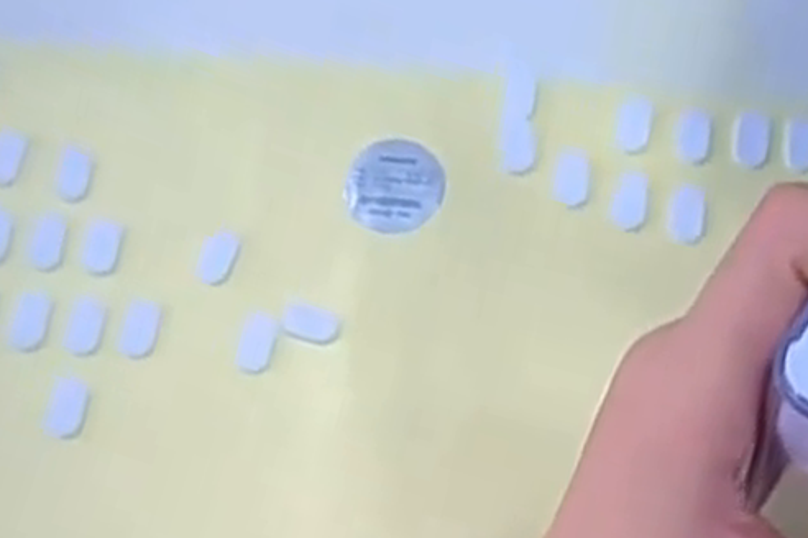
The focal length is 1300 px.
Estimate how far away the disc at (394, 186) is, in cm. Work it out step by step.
Edges: (344, 186), (446, 186)
True size ≈ 3.1 cm
Size in the image = 446 − 344 = 102 px
Distance = focal length × true size / size in the image = 1300 × 3.1 / 102 = 39.5 cm
